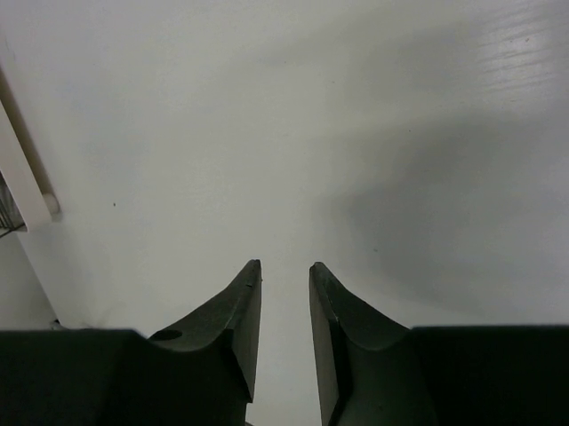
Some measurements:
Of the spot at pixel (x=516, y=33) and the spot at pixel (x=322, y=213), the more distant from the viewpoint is the spot at pixel (x=322, y=213).
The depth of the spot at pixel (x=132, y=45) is 28.1 cm.
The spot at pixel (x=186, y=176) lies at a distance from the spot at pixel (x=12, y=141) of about 32.2 cm.
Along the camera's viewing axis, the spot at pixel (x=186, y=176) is 30.0 cm out.
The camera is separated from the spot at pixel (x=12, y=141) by 45.3 cm.
